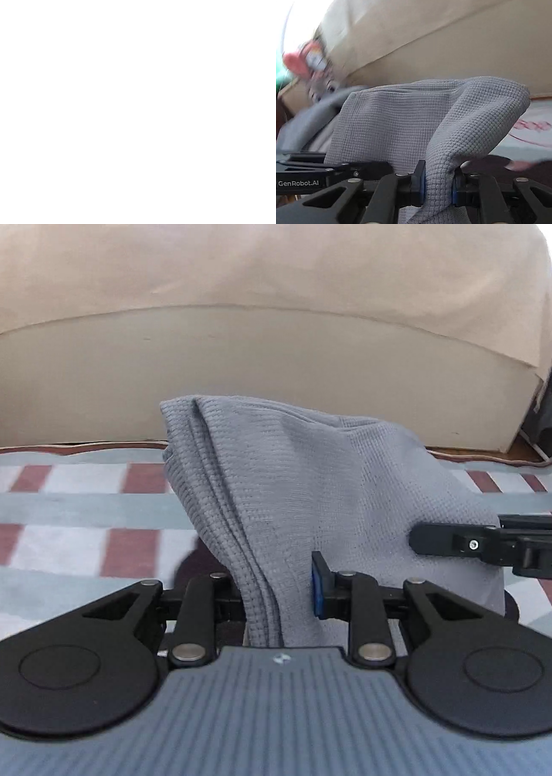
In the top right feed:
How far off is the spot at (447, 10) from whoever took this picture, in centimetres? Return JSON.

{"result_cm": 45.3}

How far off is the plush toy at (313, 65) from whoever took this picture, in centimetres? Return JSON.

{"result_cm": 78.0}

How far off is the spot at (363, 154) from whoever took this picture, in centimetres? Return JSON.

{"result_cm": 17.4}

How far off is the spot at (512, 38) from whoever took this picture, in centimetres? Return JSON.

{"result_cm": 39.3}

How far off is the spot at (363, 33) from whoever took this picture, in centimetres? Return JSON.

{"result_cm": 74.2}

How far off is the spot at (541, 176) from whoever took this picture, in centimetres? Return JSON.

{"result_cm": 28.1}

